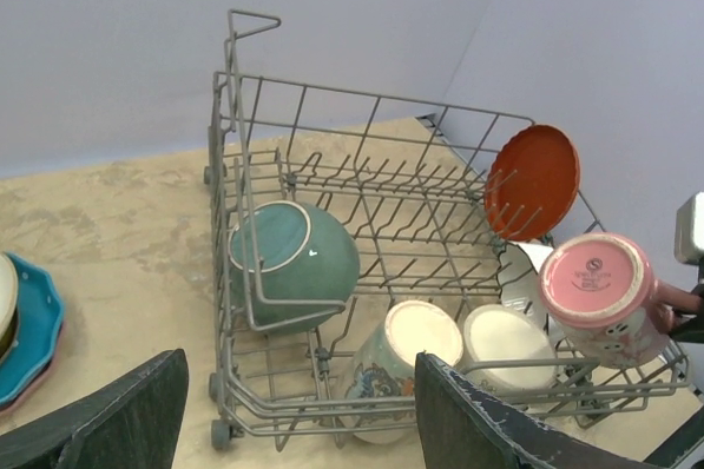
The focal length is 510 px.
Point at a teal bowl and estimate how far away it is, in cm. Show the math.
Position in the image: (309, 257)
Endpoints: (231, 271), (359, 261)
Size in pixels = √((359 - 231)² + (271 - 261)²) = 128 px
True size ≈ 12.9 cm
Distance from the camera = focal length × true size / size in pixels = 510 × 12.9 / 128 = 51.4 cm
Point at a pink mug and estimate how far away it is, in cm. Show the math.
Position in the image: (607, 301)
Endpoints: (552, 252), (665, 346)
Size in pixels = √((665 - 552)² + (346 - 252)²) = 147 px
True size ≈ 12.2 cm
Distance from the camera = focal length × true size / size in pixels = 510 × 12.2 / 147 = 42.3 cm
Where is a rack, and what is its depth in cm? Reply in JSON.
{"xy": [396, 183], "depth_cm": 87.0}
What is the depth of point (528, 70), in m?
0.88
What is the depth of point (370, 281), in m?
0.71
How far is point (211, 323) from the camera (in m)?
0.60
